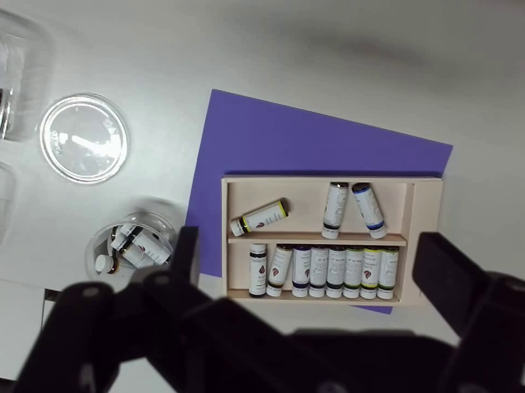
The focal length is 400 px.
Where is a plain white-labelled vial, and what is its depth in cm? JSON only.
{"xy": [284, 249], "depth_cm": 55.5}
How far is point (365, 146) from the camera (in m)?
0.536
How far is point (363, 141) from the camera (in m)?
0.535
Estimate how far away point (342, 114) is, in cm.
52.7
